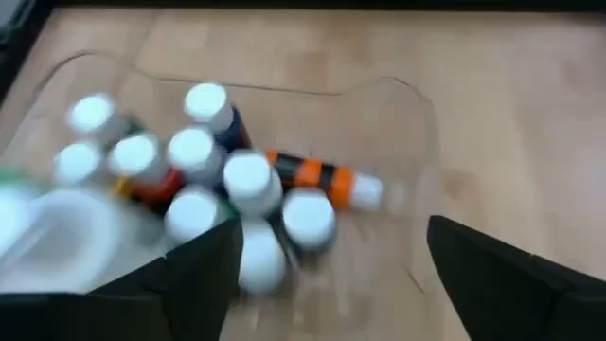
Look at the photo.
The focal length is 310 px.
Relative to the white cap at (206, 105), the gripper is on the right.
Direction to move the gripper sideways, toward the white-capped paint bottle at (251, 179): left.
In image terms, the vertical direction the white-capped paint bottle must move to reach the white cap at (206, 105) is up.
